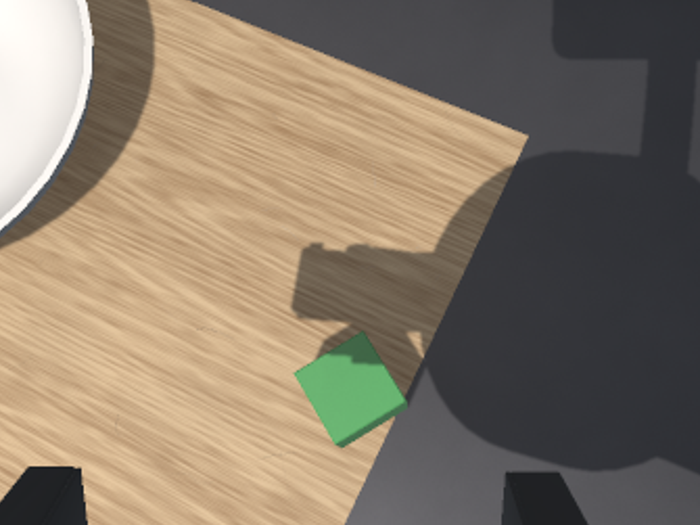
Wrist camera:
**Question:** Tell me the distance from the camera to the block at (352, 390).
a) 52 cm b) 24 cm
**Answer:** b

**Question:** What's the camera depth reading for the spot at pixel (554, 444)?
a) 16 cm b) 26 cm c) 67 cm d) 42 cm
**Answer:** b

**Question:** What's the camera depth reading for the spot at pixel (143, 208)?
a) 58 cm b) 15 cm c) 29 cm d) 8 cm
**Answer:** c

